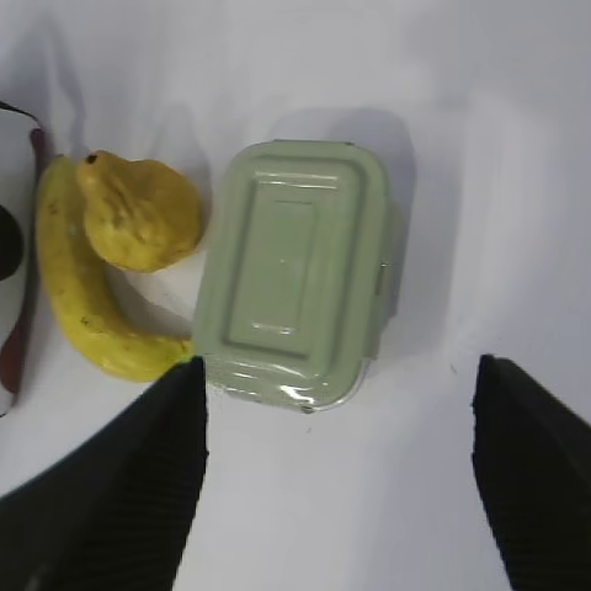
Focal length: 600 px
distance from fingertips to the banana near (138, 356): 28.2 cm.
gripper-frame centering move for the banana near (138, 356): Left by 11.8 cm, then down by 12.8 cm.
